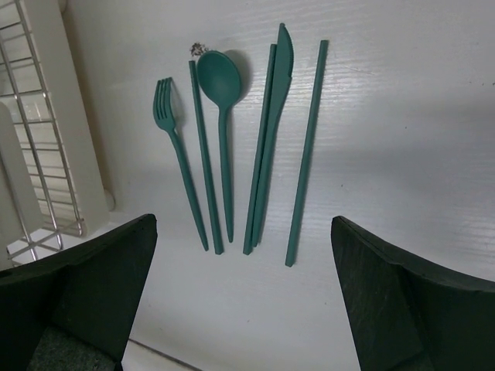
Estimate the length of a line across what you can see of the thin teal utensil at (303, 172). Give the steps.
Physical size ≈ 18.8 cm
Opposite edges: (289, 266), (325, 40)
Size in the image = √((325 − 289)² + (266 − 40)²) = 229 px
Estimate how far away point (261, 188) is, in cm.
26.6
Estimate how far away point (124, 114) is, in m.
0.32
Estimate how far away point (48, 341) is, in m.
0.07
